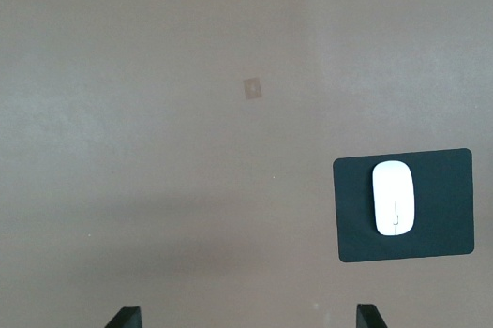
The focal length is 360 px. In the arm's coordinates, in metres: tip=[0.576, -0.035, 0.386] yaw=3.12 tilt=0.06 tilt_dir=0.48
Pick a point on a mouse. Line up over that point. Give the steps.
Mouse: at (393, 177)
Going straight down, the gripper lands at: (280, 185)
Error right in the image ≈ 0.167 m
Error up in the image ≈ 0.011 m
Image right, in the arm's axes = (cos(yaw), sin(yaw)) = (cos(3.12), sin(3.12)) = (-1.000, 0.022)
Image up, in the arm's axes = (-sin(yaw), cos(yaw)) = (-0.022, -1.000)
Move = error right · image right + error up · image up = 0.167 · (-1.000, 0.022) + 0.011 · (-0.022, -1.000) = (-0.167, -0.007) m
New position = tip + move = (0.576, -0.035) + (-0.167, -0.007) = (0.409, -0.042) m
Length of the move = √((-0.167)² + (-0.007)²) = 0.167 m
Lined up already (within 0.02 m)? 0.167 ≥ 0.02, so no
